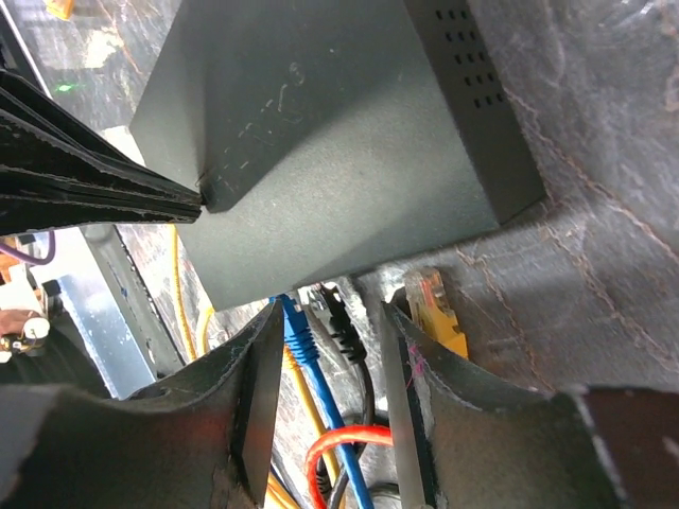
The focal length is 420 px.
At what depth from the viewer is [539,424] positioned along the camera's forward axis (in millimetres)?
41

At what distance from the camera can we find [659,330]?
9.1cm

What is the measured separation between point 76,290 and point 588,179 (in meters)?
0.70

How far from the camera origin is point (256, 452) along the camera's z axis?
0.09 meters

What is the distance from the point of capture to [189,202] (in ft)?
0.53

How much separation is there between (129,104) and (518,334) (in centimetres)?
25.1

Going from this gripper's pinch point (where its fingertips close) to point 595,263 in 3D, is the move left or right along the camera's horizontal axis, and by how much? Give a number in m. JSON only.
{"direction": "right", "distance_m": 0.062}

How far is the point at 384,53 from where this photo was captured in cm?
8.6

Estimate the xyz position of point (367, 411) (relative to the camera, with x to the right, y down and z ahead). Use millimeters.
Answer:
(12, 63, 167)

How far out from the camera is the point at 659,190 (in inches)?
3.23

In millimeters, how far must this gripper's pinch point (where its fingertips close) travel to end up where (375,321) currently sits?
20

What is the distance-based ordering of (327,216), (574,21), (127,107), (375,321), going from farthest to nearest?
(127,107) → (375,321) → (327,216) → (574,21)

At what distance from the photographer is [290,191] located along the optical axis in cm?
12.7

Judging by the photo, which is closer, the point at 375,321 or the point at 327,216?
the point at 327,216

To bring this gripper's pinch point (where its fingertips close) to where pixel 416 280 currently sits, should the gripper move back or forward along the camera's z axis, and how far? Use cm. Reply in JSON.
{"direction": "back", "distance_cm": 2.1}

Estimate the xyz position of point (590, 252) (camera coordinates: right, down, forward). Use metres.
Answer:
(0.059, -0.001, 0.096)

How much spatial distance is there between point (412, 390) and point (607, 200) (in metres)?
0.06

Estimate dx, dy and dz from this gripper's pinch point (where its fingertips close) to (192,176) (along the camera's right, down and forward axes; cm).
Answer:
(-5.8, -5.3, 2.1)

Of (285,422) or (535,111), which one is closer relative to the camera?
(535,111)

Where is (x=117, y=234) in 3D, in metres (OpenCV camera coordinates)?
(-0.201, -0.019, 0.376)

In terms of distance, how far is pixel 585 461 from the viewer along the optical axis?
0.112 ft

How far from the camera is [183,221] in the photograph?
162mm

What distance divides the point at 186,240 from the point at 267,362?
0.11 m

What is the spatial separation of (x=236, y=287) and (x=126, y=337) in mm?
378

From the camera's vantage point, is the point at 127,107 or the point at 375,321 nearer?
the point at 375,321

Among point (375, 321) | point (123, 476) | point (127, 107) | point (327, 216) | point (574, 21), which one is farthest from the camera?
point (127, 107)

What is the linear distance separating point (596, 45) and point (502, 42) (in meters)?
0.02
